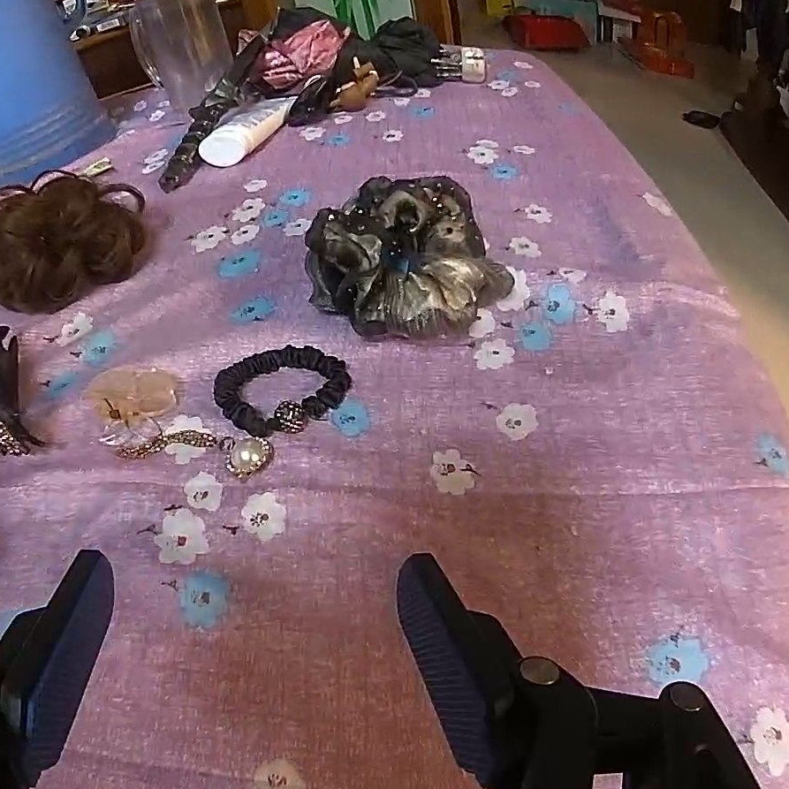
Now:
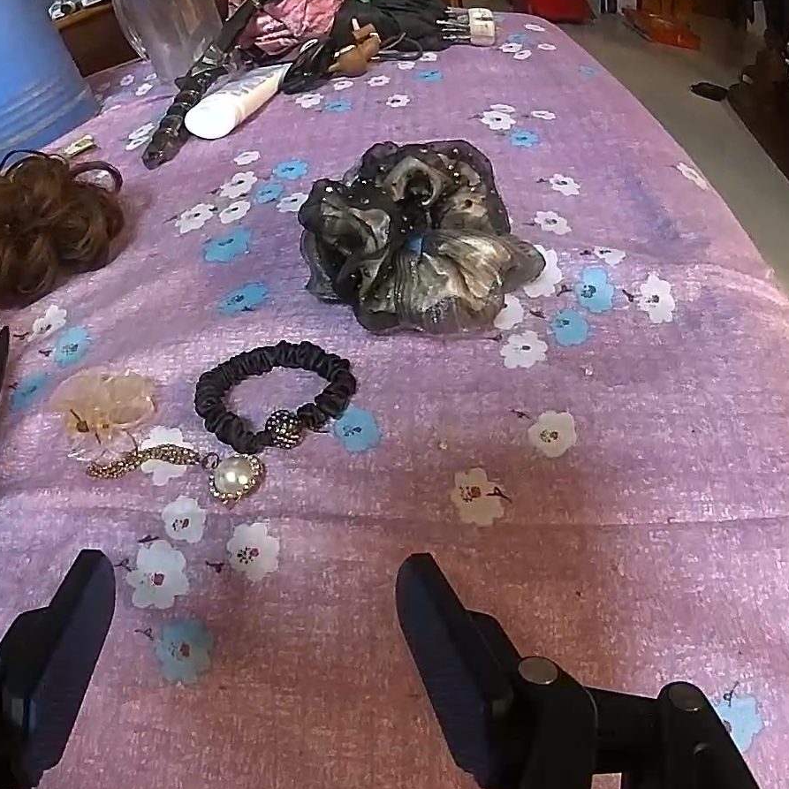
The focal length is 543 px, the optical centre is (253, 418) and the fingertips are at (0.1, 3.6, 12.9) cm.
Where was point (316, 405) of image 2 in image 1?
[317, 397]
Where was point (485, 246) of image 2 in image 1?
[462, 267]
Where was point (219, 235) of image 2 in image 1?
[231, 254]
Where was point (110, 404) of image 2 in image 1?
[138, 396]
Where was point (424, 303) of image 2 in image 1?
[409, 314]
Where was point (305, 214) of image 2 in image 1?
[309, 238]
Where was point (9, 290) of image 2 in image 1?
[41, 296]
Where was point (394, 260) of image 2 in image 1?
[384, 277]
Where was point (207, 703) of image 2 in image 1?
[223, 643]
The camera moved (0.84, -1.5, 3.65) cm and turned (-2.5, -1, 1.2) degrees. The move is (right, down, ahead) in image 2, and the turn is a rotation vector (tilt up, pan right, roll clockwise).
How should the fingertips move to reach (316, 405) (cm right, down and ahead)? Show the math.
Match in image 1: (317, 397)
Lens distortion: small
Corrected for the turn = (317, 397) rotated by (2.5, 1, -1.2) degrees = (326, 372)
Disparity in y = 372 - 405 = -33 px
Pixels from centre = 372 - 418 = -46 px
Depth = (focal length × move down - pixels from centre × move ahead) / disparity = (543 × (-1.5) - (-46) × 3.65) / (-33) = (-814.5 - (-167.9)) / (-33) = -646.6 / (-33) = 19.6 cm
Right of the camera = (x - centre x) × depth / focal length = (316 - 253) × 19.6 / 543 = 2.3 cm
Down from the camera = (y - centre y) × depth / focal length = (405 - 418) × 19.6 / 543 = -0.5 cm
Offset = (right, down, depth) - fingertips = (2.3, -0.5, 19.6) - (0.1, 3.6, 12.9) = (2.2, -4.1, 6.7) cm
Would the fingertips close on that exact spot? no
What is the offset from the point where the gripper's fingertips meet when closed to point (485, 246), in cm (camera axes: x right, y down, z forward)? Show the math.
Match in image 1: (462, 267)
Lens distortion: too large to triangulate
Depth by eye ≈ 19.1 cm
Right of the camera ≈ 9.1 cm
Down from the camera ≈ -6.7 cm
Offset = (right, down, depth) - fingertips = (9.1, -6.7, 19.1) - (0.1, 3.6, 12.9) = (9.0, -10.3, 6.2) cm
Would the fingertips close on that exact spot? no
